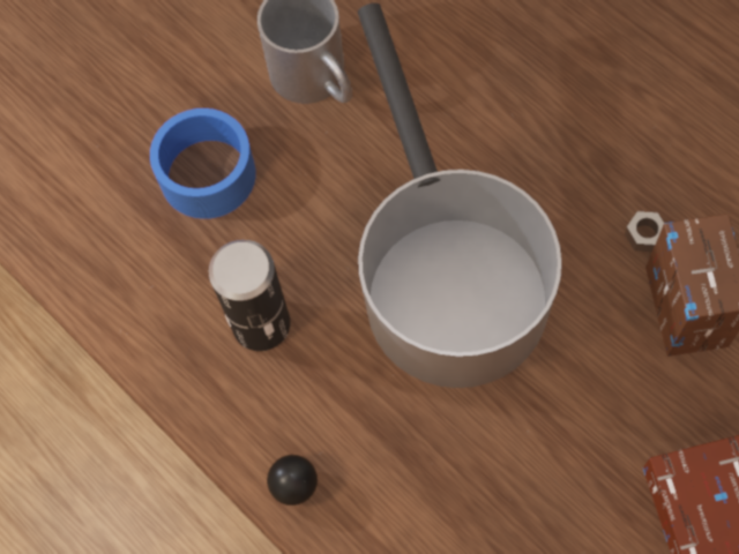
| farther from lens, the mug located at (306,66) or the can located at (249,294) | the mug |
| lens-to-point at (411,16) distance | 123 cm |
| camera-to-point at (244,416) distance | 108 cm |
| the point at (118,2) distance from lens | 126 cm |
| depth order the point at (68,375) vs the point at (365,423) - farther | the point at (68,375) |
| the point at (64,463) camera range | 173 cm |
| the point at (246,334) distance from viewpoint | 106 cm |
